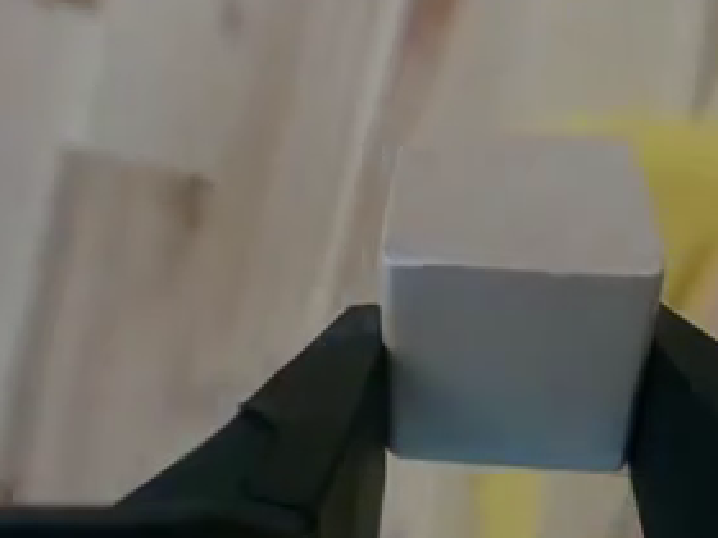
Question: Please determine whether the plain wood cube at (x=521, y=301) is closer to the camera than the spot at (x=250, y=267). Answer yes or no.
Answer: yes

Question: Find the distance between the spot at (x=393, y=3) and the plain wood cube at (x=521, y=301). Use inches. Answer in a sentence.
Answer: Measured point to point, the spot at (x=393, y=3) and the plain wood cube at (x=521, y=301) are 7.4 in apart.

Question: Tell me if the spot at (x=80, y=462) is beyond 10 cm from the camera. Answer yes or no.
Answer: yes

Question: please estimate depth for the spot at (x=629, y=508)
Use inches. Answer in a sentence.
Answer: From the viewpoint of this photo, the spot at (x=629, y=508) is 10.4 in away.

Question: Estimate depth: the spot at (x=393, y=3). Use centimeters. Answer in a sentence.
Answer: From where the picture was taken, the spot at (x=393, y=3) is about 25.2 cm away.

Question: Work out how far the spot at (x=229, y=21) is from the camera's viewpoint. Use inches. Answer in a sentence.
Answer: The distance from the camera to the spot at (x=229, y=21) is 9.7 in.

